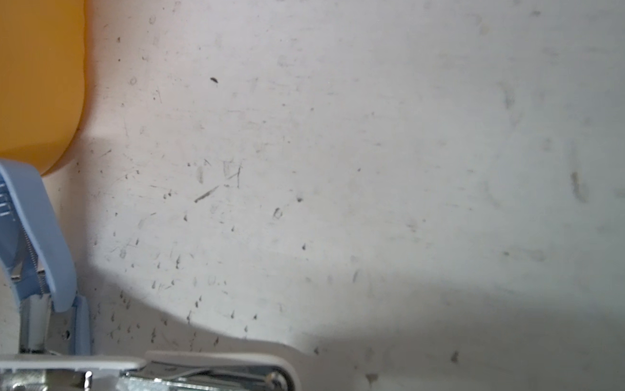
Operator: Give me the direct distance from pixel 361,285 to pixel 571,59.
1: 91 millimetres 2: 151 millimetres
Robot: 1
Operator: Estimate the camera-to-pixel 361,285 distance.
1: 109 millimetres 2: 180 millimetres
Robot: 1
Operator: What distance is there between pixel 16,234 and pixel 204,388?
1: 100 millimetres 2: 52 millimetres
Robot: 1
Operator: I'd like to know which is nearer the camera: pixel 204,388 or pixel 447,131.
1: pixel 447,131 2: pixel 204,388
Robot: 2
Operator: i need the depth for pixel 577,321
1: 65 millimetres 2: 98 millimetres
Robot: 2
